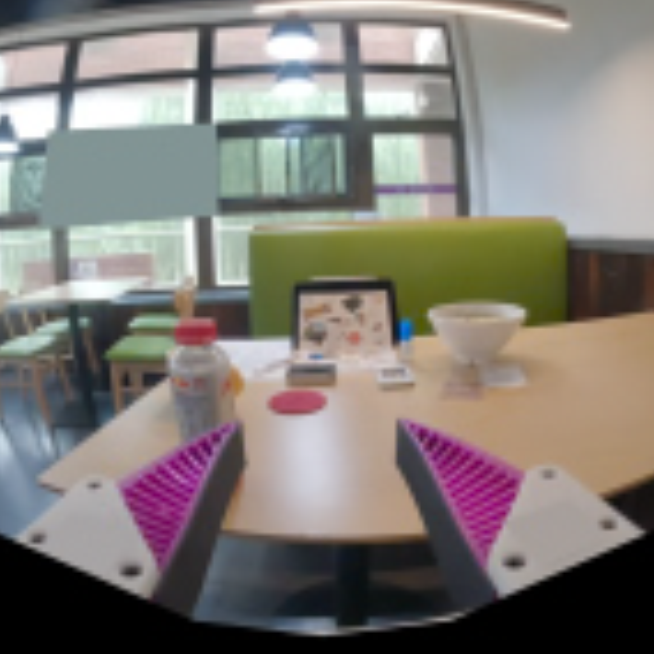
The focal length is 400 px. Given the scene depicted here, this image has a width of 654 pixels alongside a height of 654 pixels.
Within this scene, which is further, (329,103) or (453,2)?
(329,103)

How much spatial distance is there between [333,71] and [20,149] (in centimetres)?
301.7

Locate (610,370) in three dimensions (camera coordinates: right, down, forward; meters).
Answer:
(0.513, 0.100, 0.596)

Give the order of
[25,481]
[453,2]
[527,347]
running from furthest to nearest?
[25,481]
[453,2]
[527,347]

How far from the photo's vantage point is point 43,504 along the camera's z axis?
1.269m

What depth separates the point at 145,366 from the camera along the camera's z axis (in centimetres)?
195.5

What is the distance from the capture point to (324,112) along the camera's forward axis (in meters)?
3.153

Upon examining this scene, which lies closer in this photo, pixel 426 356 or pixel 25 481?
pixel 426 356

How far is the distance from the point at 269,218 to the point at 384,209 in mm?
997

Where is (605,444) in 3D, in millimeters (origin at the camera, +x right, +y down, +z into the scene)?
(332, 156, 382)

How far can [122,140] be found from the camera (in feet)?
9.467

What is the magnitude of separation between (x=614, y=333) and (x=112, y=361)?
212.5cm

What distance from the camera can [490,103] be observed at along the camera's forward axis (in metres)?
2.552

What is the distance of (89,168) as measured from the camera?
2855mm

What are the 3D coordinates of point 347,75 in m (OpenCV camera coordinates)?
(0.189, -2.207, 3.069)

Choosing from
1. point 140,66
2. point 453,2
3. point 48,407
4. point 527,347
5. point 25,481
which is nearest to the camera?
point 527,347

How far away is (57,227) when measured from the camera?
2869mm

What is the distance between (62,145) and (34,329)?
1636 millimetres

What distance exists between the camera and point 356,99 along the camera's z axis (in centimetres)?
311.7

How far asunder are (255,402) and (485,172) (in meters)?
3.015

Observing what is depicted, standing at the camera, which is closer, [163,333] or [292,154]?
[163,333]

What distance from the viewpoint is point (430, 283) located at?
1488 millimetres

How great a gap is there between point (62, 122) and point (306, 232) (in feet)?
9.754
